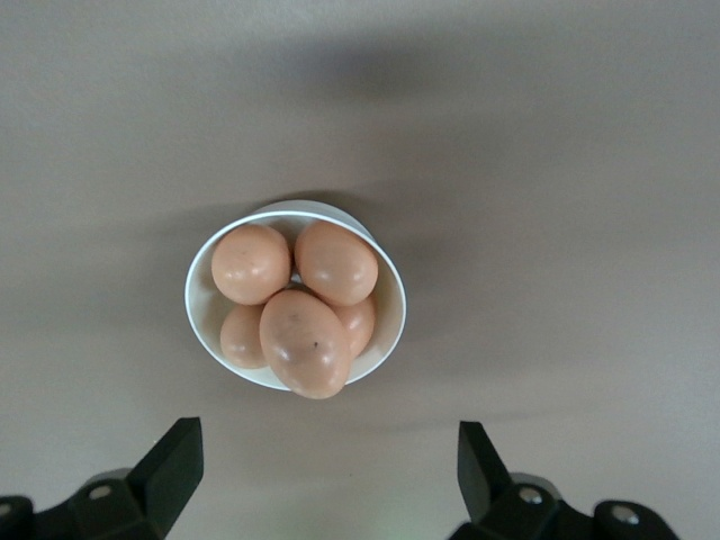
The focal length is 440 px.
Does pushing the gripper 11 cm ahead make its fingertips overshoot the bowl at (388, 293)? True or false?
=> true
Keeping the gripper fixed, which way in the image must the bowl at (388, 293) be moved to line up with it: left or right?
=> left
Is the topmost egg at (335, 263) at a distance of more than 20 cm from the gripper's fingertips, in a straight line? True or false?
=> false
